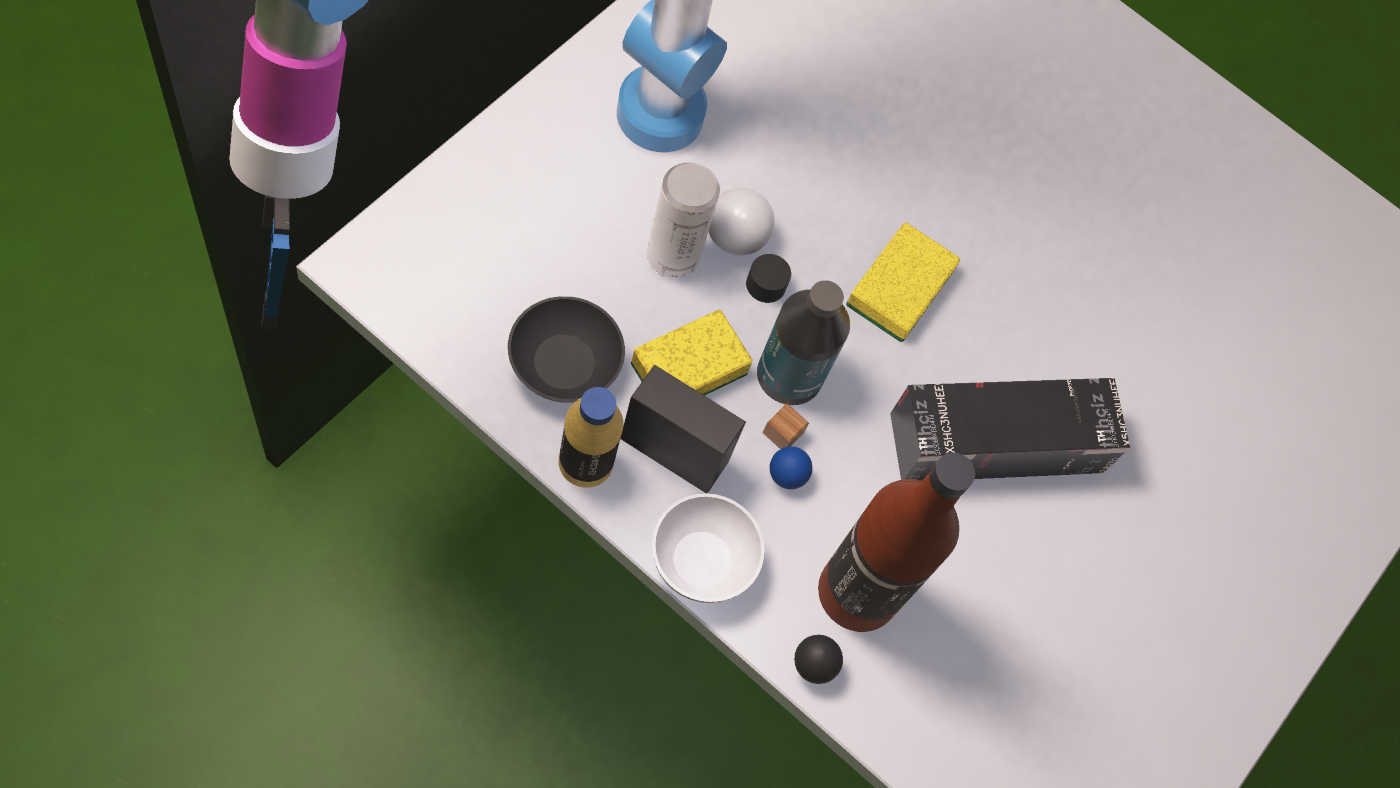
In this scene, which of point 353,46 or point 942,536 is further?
point 353,46

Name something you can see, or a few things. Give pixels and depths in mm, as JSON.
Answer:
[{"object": "bowl", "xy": [707, 548], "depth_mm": 1414}]

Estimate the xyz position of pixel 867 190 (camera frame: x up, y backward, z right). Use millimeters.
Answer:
(209, -1603, 172)

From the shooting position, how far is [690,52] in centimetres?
145.7

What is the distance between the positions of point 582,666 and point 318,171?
116.1 centimetres

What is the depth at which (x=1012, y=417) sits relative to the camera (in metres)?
1.441

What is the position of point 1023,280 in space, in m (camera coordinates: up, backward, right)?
(0.115, -1.585, 0.329)

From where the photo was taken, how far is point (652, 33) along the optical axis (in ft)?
4.794

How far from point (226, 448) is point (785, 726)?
84.7 centimetres

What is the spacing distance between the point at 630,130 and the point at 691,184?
180mm

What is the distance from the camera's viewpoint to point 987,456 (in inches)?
56.33

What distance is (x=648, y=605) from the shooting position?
6.976 feet

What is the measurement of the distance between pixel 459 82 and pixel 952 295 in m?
0.618

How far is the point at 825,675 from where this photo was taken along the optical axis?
1.350m

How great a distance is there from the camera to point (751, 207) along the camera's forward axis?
1.496 m

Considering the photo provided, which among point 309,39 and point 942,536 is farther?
point 942,536

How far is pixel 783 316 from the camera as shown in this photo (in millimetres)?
1392

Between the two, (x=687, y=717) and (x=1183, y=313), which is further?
(x=687, y=717)
